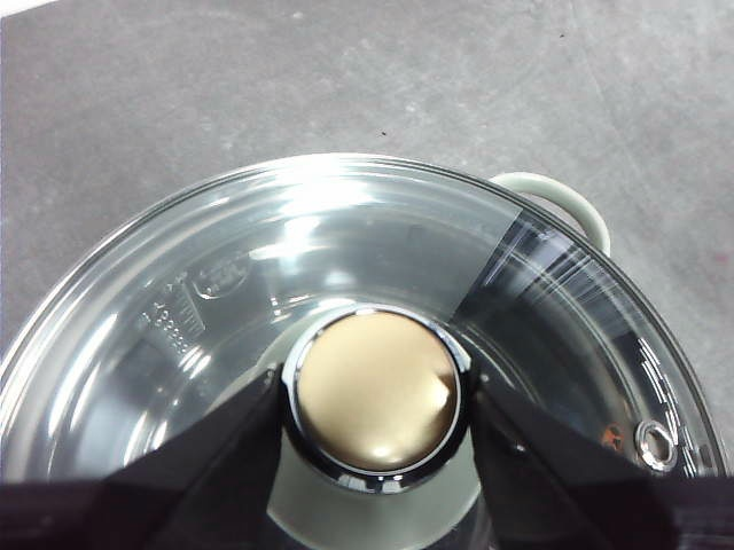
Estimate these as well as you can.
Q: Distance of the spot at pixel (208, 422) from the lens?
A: 3.9in
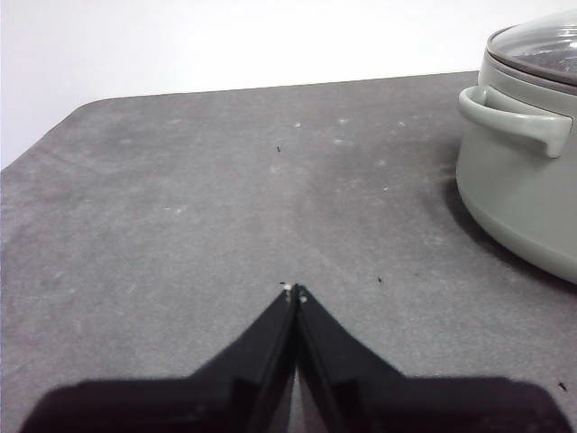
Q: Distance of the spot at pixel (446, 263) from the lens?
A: 12.7in
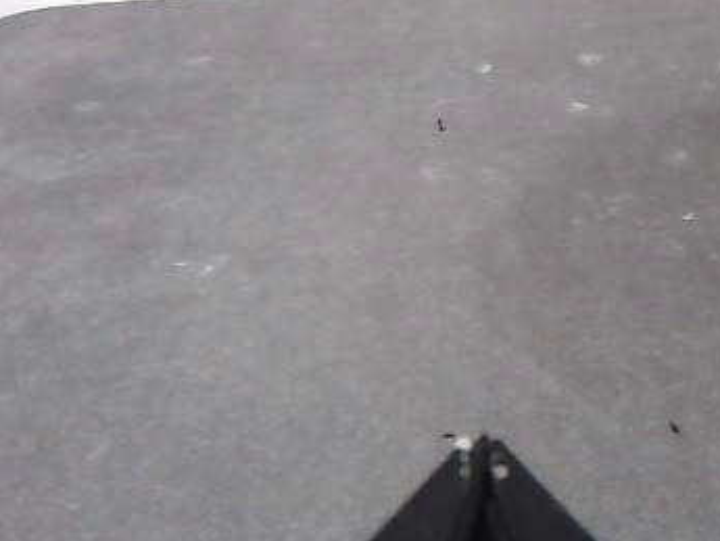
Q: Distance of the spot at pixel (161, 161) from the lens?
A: 20.4in
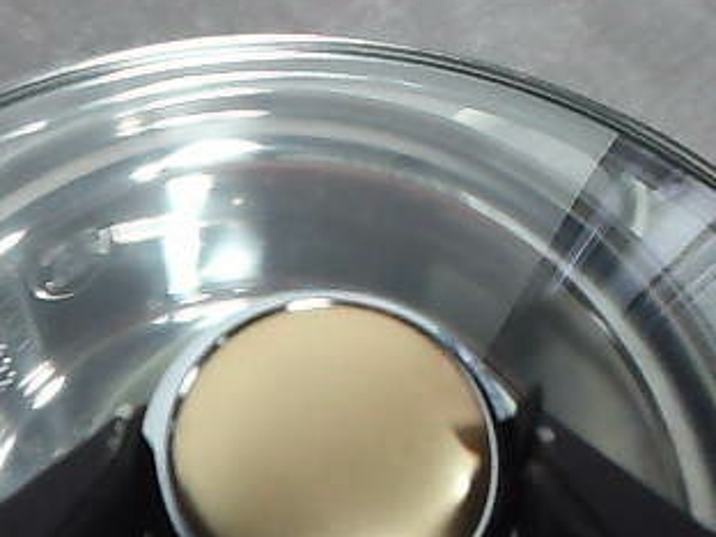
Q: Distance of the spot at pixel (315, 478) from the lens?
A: 4.5in
